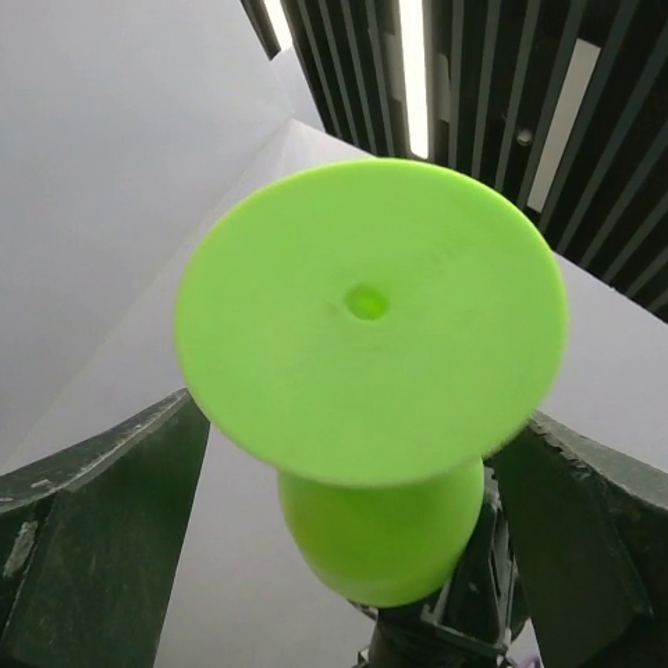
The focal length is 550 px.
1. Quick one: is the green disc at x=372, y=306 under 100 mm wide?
Yes.
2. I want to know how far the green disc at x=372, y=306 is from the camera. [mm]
Approx. 102 mm.
